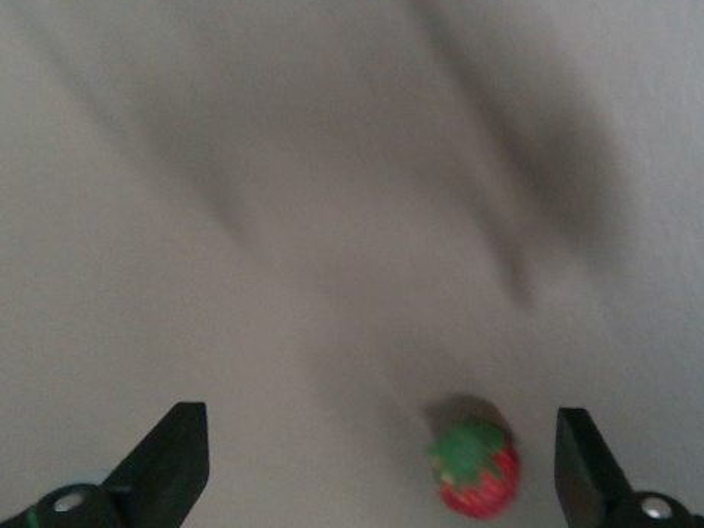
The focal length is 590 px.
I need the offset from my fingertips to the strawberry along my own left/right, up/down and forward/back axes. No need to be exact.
29 mm right; 24 mm down; 39 mm forward
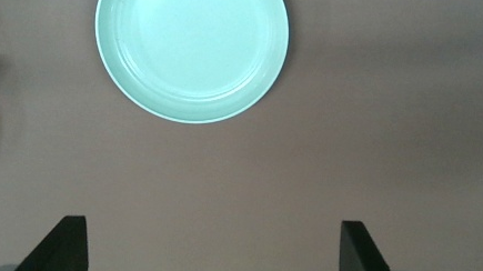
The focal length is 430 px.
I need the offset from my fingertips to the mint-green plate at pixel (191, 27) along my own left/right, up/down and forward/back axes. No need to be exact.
43 mm left; 94 mm up; 307 mm forward
